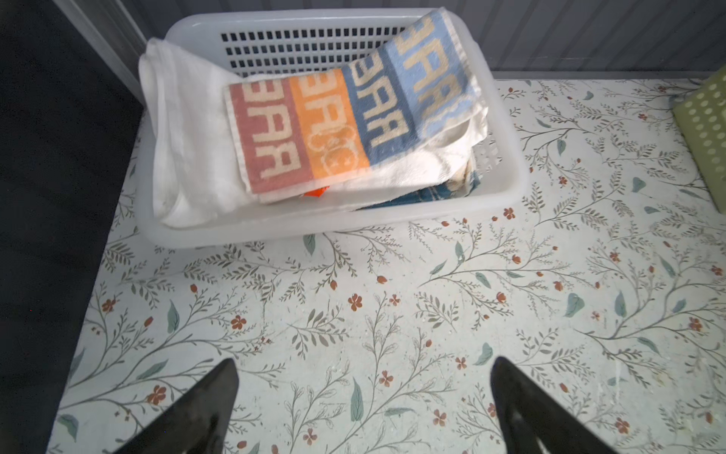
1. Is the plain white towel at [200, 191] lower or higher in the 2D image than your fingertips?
Higher.
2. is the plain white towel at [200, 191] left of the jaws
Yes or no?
Yes.
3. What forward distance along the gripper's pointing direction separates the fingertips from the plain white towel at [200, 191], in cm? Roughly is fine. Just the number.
15
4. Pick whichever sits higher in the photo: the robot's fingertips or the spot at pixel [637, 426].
The robot's fingertips.
